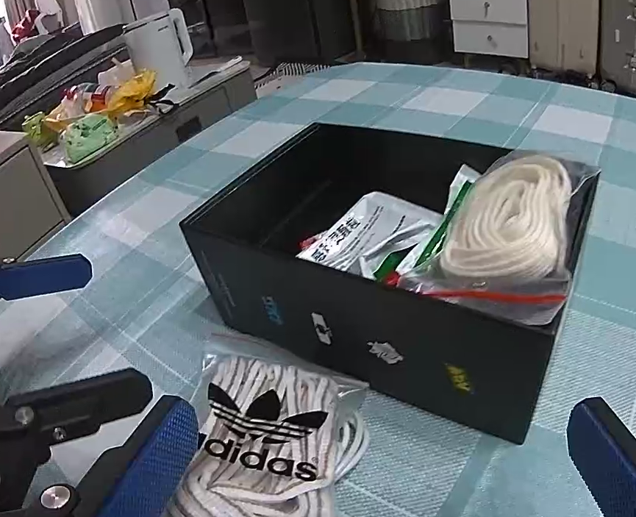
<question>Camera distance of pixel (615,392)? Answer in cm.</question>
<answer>17.1 centimetres</answer>
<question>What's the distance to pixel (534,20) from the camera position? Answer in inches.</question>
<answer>58.8 inches</answer>
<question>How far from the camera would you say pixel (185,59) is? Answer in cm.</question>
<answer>117.3 centimetres</answer>
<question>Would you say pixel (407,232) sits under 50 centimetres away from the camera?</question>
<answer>Yes</answer>
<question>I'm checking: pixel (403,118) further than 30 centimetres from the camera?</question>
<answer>Yes</answer>
